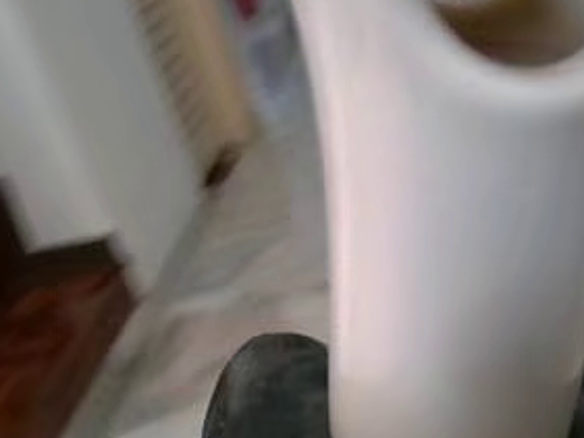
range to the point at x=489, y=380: 59 mm
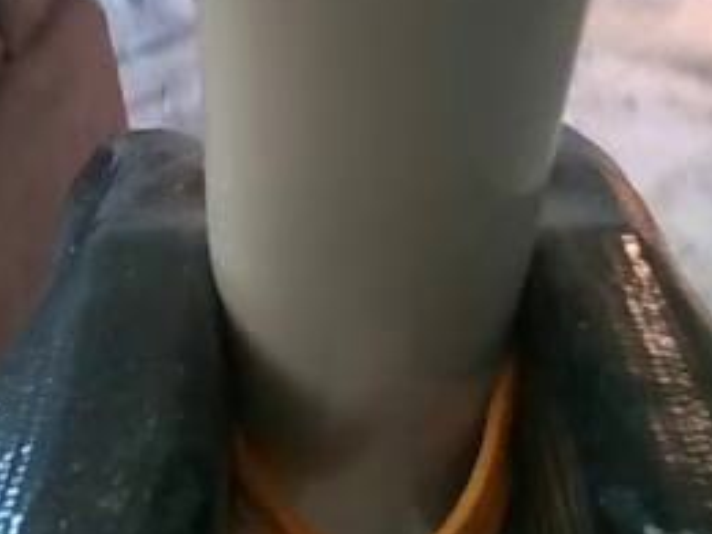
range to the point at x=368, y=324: 67 mm
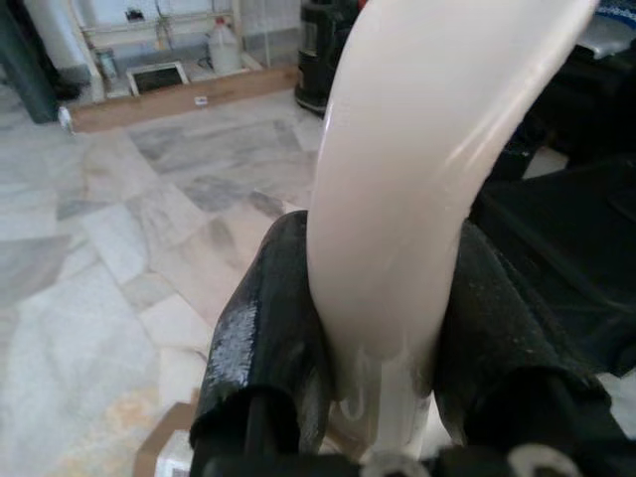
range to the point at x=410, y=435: 78 mm
